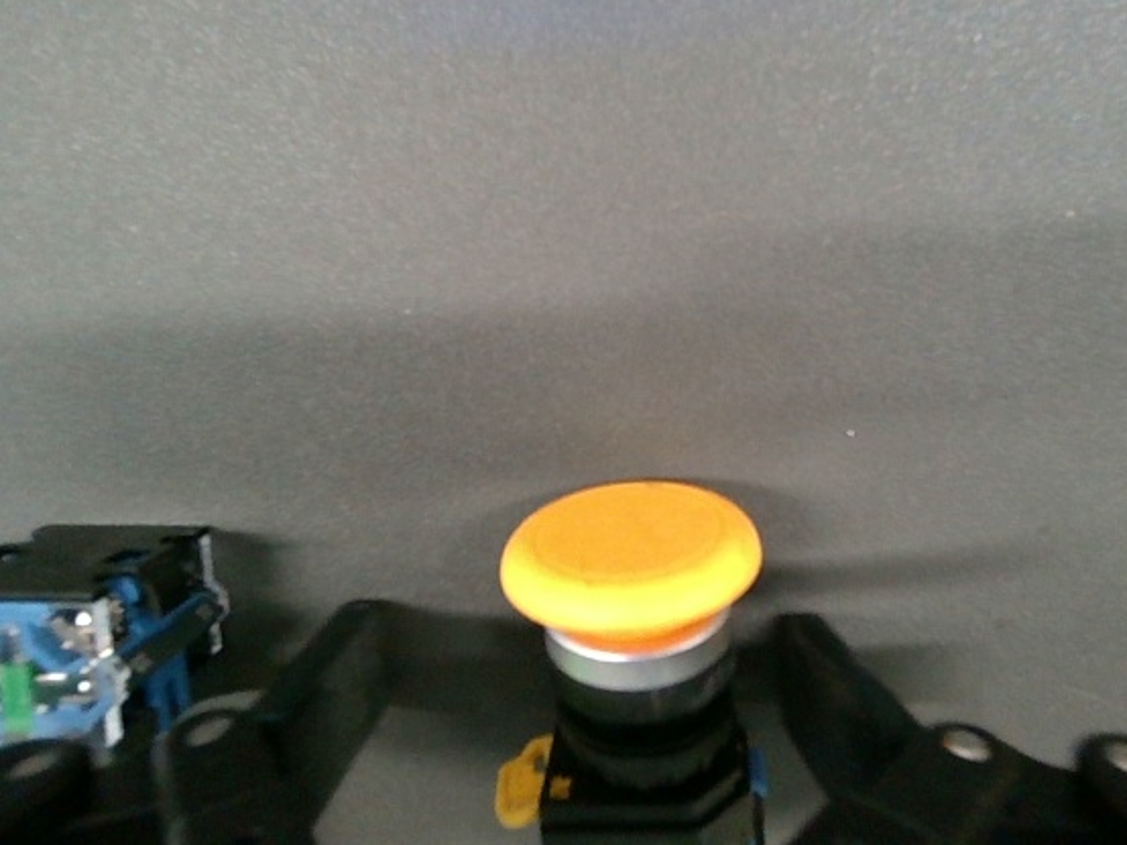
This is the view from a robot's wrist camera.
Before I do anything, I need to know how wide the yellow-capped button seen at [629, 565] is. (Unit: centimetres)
3.9
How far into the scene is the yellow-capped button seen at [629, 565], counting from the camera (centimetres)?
11.5
